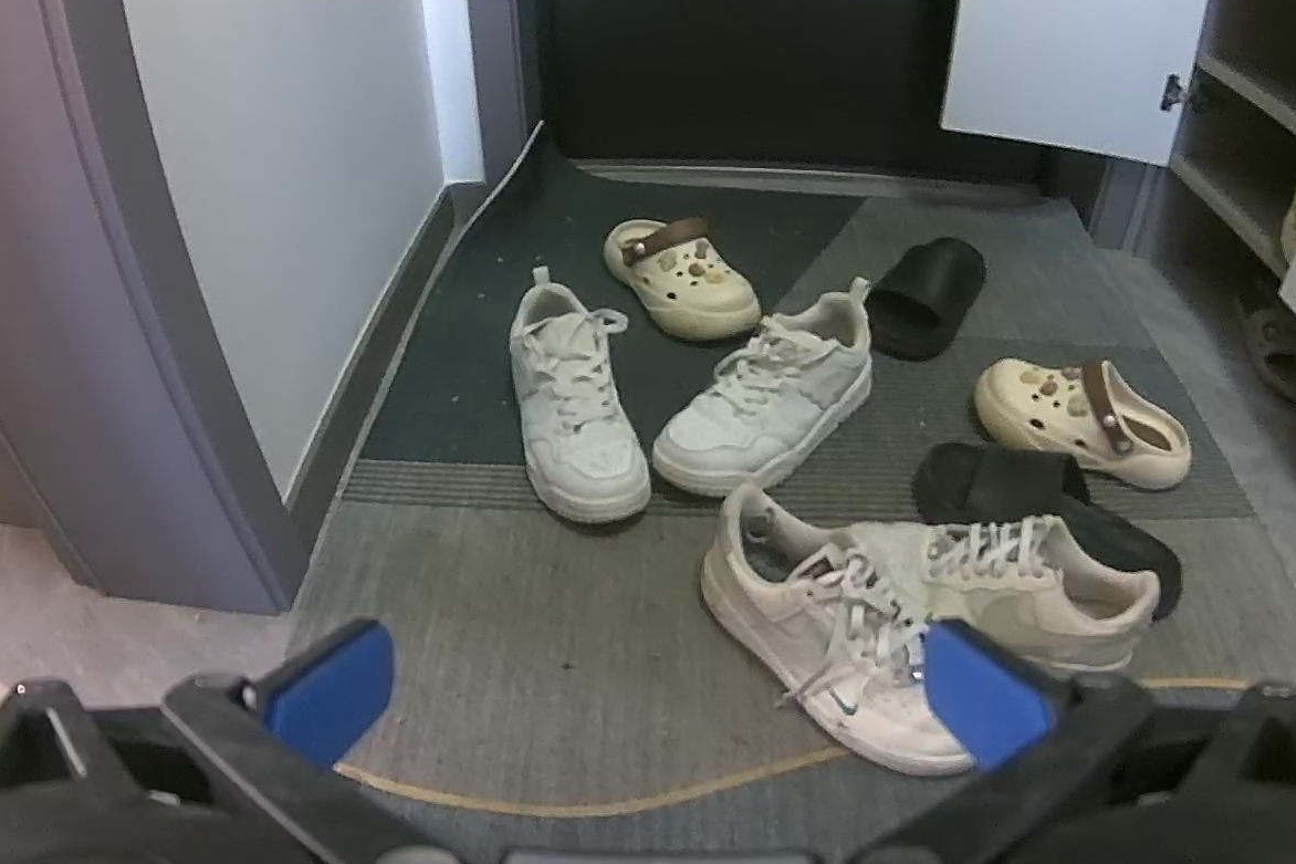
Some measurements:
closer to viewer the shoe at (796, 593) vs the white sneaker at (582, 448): shoe
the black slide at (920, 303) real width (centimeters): 11
